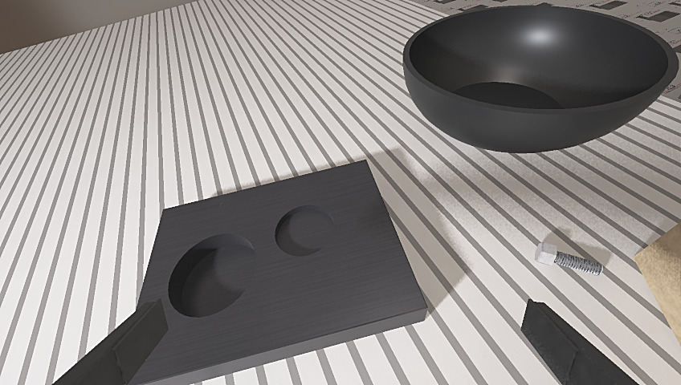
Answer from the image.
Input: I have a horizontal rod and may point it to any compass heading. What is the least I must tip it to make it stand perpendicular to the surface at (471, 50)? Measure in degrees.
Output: Around 33°.
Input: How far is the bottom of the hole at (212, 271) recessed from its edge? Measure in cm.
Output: Around 1.2cm.
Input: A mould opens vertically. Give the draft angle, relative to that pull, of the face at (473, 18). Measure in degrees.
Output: Around 3°.
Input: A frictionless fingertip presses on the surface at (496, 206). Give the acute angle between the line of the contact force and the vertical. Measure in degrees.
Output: Around 0°.
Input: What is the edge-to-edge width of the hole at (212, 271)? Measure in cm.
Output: Around 4.3cm.
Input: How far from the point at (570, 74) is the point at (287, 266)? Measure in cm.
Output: Around 22.8cm.
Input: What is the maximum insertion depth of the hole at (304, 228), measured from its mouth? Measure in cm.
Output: Around 0.4cm.
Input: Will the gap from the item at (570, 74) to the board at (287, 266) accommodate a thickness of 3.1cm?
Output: Yes.
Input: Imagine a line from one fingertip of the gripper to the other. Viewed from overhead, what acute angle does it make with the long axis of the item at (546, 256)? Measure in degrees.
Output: Around 27°.
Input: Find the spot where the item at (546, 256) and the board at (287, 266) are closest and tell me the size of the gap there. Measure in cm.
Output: Around 5.9cm.
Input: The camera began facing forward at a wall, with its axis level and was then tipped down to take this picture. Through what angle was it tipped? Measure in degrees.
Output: Around 49°.
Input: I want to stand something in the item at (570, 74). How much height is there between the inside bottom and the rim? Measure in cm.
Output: Around 4.4cm.
